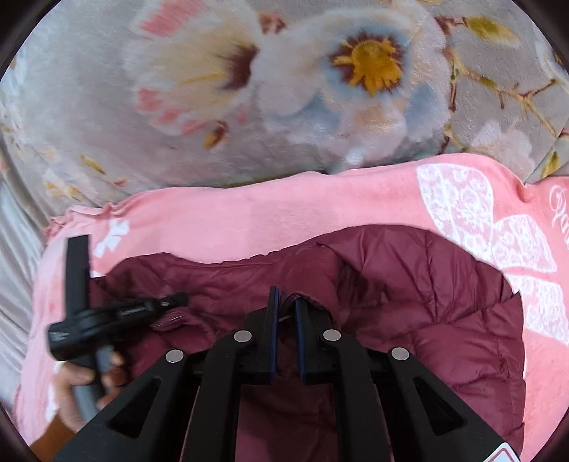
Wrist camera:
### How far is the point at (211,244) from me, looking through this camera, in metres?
0.260 m or so.

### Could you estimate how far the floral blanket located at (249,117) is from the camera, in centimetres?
Its depth is about 21.3 cm.

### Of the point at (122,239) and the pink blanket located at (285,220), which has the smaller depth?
The pink blanket located at (285,220), it seems.

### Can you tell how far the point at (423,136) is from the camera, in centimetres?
20.6 cm.

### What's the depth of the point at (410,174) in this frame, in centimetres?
Around 21.7 cm.

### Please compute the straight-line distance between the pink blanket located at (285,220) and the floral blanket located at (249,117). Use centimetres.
Roughly 12.1 cm in a straight line.

